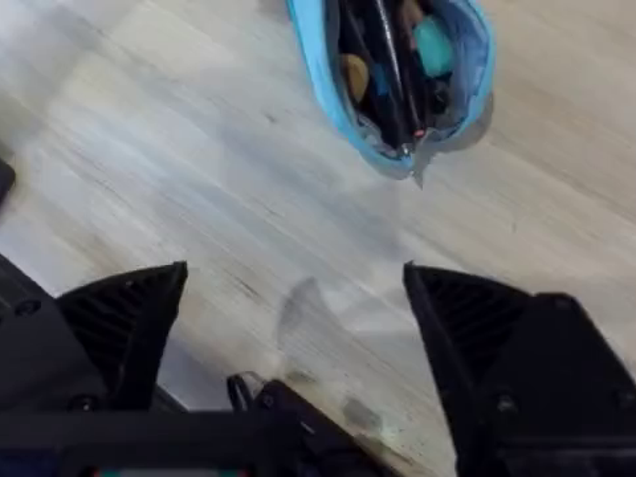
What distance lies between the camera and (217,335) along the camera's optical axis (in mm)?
399

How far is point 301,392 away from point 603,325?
0.224 m

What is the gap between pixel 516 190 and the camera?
36.2 cm

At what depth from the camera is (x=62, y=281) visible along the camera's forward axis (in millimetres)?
425

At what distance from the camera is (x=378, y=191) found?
0.379m

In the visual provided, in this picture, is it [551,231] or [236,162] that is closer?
[551,231]

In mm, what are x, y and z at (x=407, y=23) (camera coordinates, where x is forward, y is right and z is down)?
(344, 63, -152)

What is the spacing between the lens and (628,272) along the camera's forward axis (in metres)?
0.349

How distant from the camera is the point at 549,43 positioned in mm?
360

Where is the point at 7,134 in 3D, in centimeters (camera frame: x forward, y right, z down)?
(43.6, -29.1, -9.8)

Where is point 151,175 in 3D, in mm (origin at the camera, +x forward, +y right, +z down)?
(411, -144, -55)

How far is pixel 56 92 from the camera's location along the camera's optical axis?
428 millimetres

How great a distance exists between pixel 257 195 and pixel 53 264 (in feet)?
0.659

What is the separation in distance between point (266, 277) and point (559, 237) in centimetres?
21.9

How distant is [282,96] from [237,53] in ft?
0.179

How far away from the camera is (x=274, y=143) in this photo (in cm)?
39.3

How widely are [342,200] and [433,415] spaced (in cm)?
17.6

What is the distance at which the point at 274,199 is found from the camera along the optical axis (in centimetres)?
39.2

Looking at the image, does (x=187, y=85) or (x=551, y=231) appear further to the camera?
(x=187, y=85)

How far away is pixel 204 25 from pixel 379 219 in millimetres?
221
